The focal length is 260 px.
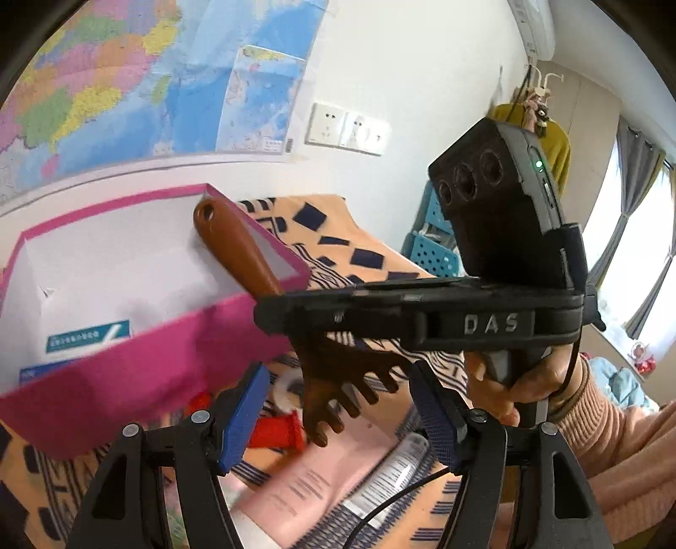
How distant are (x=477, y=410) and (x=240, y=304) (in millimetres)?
154

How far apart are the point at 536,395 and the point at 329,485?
15.0 centimetres

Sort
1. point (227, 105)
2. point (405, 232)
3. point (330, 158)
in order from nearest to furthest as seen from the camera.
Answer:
point (227, 105), point (330, 158), point (405, 232)

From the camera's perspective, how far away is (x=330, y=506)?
14.2 cm

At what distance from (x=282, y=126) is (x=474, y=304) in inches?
17.49

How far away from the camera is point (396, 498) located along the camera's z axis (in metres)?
0.161

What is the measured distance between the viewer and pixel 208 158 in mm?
325

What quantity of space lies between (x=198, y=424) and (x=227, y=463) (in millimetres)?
15

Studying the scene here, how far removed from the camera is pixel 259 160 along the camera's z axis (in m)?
0.391

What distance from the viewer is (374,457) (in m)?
0.188

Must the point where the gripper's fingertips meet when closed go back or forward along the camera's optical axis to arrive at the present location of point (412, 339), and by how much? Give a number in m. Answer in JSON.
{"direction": "back", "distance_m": 0.042}

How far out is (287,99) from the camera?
34.3cm

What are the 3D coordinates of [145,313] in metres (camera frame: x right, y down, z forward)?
(-0.222, 0.018, 0.237)

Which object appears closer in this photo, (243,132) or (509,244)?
(509,244)

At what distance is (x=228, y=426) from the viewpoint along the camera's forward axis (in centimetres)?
6.9

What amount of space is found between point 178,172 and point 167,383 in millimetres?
314

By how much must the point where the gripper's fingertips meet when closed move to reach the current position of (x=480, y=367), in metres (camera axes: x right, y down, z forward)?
(0.085, 0.007, 0.005)

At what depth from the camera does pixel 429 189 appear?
2.857 ft

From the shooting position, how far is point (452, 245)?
87.3 centimetres

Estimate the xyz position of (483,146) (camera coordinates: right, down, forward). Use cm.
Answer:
(6.2, -6.5, 8.5)

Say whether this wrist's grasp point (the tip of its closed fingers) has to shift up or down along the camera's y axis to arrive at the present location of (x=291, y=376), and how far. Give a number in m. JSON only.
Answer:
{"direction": "down", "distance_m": 0.042}

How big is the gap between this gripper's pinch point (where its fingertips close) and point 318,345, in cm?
1.7

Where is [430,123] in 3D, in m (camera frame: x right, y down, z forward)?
(0.282, -0.537, 0.634)

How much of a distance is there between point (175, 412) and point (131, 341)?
0.103m

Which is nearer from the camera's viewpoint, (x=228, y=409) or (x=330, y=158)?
(x=228, y=409)

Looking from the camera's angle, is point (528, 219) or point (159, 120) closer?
point (528, 219)

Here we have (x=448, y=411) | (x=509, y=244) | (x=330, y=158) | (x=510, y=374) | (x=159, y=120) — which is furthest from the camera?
(x=330, y=158)
